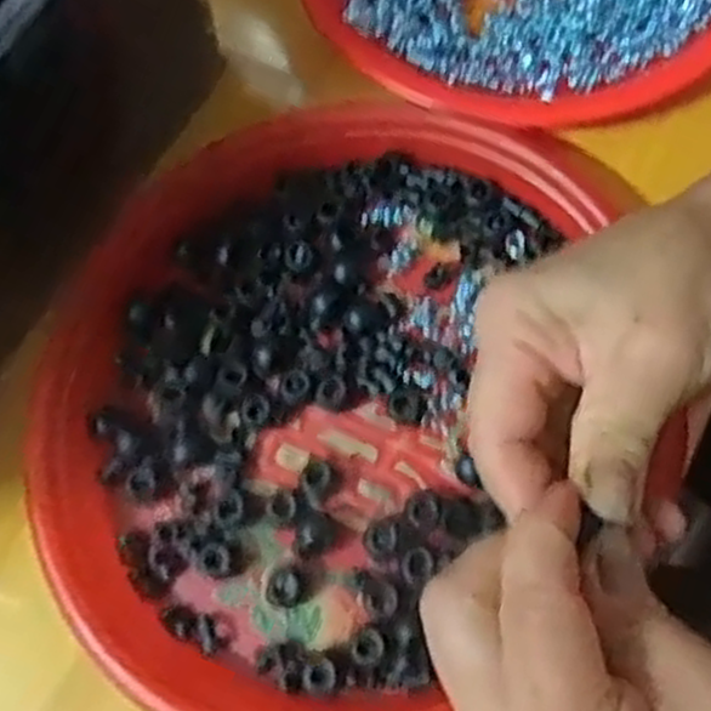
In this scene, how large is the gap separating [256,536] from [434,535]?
2.73 inches

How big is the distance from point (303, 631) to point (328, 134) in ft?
0.639

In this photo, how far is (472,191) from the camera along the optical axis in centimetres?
39.6

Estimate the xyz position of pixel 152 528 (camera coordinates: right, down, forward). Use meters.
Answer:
(-0.073, 0.062, 0.392)

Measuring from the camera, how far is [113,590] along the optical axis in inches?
14.67

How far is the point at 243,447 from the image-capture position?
1.282ft

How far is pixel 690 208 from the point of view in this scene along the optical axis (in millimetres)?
270

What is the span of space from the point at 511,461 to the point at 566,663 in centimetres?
5.7

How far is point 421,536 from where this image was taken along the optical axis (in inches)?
14.37

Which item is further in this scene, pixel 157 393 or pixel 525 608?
pixel 157 393

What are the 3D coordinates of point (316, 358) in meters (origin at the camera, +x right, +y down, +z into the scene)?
(-0.014, 0.000, 0.392)

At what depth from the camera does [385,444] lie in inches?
15.05

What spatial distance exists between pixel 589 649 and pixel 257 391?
0.188 meters

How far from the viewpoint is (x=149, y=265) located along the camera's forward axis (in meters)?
0.414

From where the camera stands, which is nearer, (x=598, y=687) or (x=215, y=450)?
(x=598, y=687)

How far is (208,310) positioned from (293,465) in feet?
0.239

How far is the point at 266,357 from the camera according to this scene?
38.9 cm

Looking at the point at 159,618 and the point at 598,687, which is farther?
the point at 159,618

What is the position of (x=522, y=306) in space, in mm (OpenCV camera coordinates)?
(48, -14, 270)

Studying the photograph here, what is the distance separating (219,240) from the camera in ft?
1.340

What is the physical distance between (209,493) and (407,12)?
22.0cm
